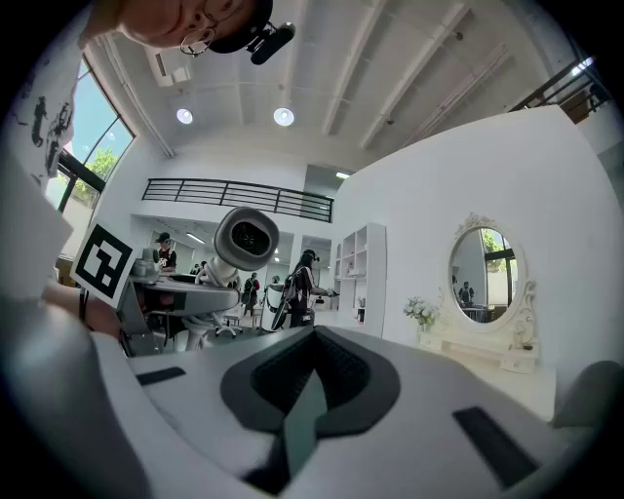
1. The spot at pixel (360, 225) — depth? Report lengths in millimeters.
2377 mm
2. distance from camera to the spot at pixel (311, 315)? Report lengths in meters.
2.016 m
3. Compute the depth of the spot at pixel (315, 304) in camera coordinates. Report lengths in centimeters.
270.3 cm
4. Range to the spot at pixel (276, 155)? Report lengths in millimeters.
4250 mm
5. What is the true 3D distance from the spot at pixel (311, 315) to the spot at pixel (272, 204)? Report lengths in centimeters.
305.2 cm
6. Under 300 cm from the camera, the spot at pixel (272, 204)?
No
